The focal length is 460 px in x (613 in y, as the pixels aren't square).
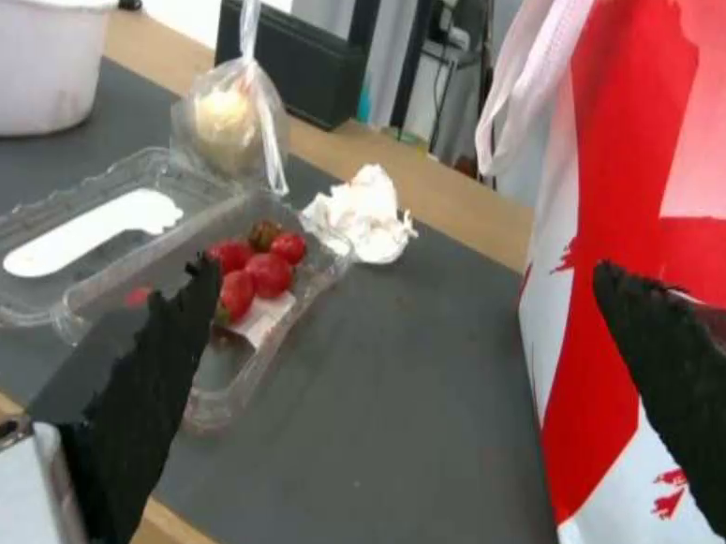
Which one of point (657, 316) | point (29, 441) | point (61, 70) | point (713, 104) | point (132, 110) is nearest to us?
point (29, 441)

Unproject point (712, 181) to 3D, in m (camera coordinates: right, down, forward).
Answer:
(0.141, -0.027, 0.177)

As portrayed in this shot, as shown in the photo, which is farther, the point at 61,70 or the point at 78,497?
the point at 61,70

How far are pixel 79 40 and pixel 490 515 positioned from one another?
44.1 cm

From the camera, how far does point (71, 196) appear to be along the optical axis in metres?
0.363

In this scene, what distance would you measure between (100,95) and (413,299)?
0.405 metres

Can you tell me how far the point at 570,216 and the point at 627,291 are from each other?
0.156 metres

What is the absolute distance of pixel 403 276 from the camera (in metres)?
0.446

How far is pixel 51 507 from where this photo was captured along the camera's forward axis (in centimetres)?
6.1

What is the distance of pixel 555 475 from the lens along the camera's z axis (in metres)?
0.247

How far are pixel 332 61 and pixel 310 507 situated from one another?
0.562 metres

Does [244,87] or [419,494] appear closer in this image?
[419,494]

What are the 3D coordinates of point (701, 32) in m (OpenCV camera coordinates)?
(0.143, -0.076, 0.186)

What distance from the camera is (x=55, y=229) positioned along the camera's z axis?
32.5 centimetres

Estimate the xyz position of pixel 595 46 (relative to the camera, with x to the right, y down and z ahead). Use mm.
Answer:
(125, -91, 239)

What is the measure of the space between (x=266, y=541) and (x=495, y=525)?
0.134 meters

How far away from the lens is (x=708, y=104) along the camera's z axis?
18.1 centimetres

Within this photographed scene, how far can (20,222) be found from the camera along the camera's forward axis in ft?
1.066

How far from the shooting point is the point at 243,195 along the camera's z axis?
0.397 meters

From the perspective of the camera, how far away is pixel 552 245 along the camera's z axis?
27.3cm

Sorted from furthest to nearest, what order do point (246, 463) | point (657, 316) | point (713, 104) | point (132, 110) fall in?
point (132, 110), point (246, 463), point (713, 104), point (657, 316)

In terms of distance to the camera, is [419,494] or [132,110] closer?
[419,494]

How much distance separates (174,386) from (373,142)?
690mm
